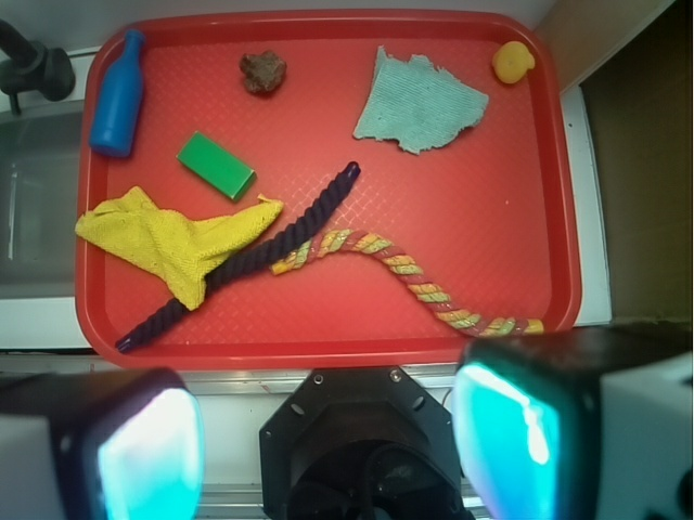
Estimate how far from the lens the yellow toy at [514, 62] is.
=> 30.6 cm.
Check whether the yellow toy at [514, 62] measures more than 2 cm from side to side. (Y/N)
=> Y.
